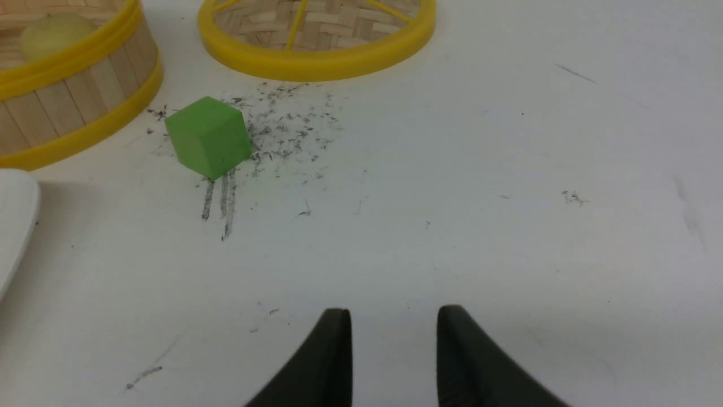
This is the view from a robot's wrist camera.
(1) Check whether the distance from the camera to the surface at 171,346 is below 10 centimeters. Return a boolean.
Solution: False
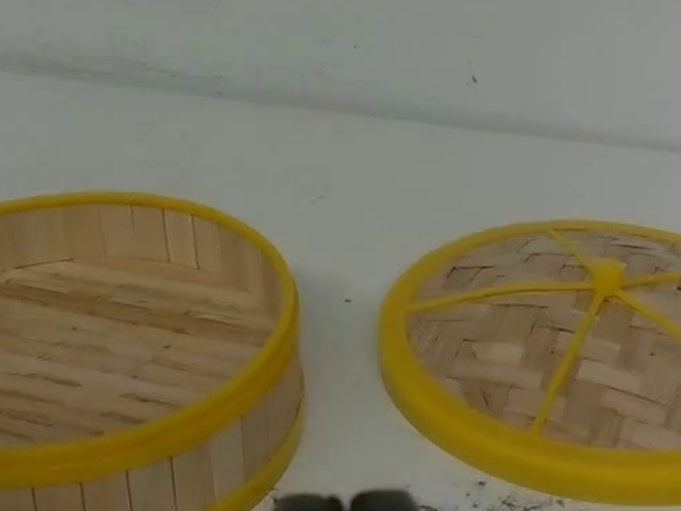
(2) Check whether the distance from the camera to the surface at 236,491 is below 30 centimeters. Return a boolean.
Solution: False
